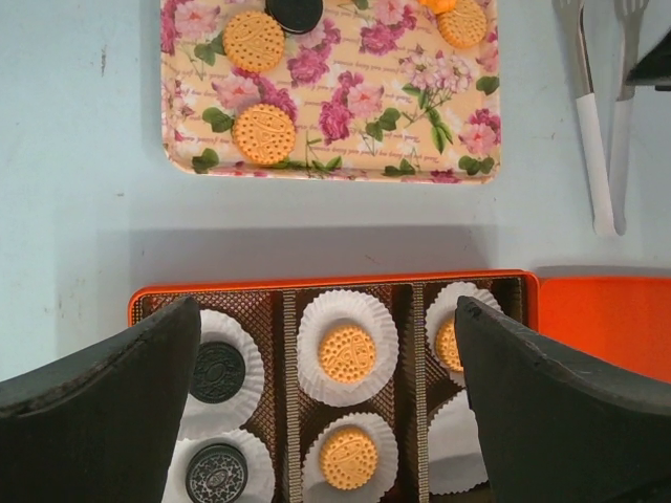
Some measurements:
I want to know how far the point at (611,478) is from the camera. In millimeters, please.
67mm
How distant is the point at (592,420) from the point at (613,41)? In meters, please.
0.553m
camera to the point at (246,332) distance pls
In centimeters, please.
35.0cm
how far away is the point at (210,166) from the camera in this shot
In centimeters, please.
35.3cm
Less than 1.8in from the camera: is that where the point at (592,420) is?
no
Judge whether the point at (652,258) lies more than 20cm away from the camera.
yes
